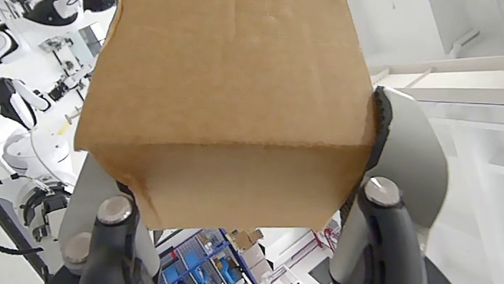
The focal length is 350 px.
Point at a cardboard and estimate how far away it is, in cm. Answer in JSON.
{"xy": [199, 42], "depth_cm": 10.5}
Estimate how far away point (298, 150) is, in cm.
9.2
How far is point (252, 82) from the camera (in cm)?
9.9
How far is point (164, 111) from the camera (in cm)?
9.1
